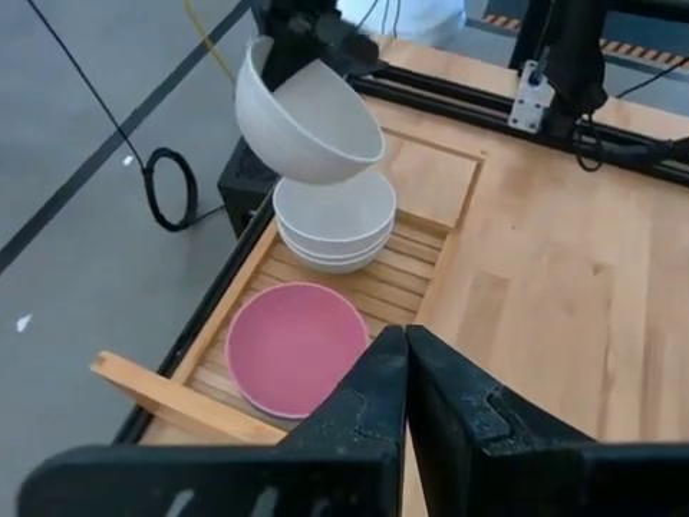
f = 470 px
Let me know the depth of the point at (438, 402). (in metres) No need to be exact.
Maybe 0.07 metres.
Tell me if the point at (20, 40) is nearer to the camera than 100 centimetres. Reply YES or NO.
NO
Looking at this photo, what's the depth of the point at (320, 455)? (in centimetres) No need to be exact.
Estimated at 3 centimetres.
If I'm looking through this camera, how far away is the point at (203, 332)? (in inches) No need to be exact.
The camera is 23 inches from the point at (203, 332).
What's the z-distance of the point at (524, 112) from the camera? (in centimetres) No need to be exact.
Maybe 78 centimetres.
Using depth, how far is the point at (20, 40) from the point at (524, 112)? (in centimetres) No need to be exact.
It's about 247 centimetres.
